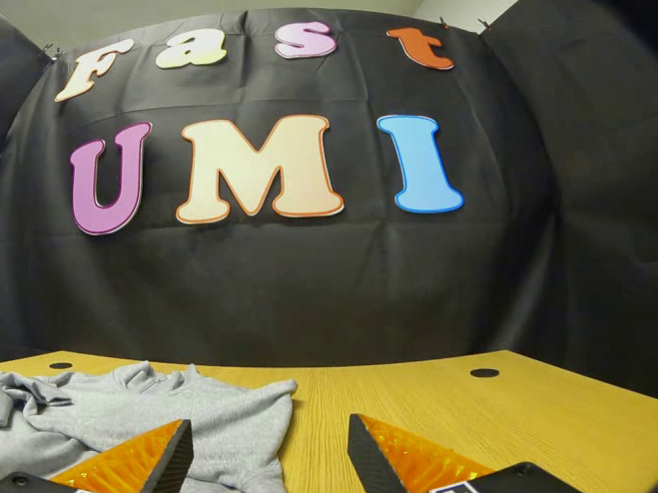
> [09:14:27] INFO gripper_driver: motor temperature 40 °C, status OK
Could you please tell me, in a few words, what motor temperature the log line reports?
40 °C
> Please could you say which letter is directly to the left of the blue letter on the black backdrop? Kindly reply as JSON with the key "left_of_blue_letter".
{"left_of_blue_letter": "M"}
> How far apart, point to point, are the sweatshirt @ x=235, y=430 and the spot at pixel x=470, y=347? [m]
~0.608m.
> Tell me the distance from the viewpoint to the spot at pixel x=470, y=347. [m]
~0.692m.
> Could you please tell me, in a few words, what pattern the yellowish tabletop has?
A fine wood grain
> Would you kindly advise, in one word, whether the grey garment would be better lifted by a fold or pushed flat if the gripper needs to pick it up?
Lifted
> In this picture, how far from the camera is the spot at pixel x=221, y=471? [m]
~0.195m.
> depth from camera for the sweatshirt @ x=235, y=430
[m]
~0.287m.
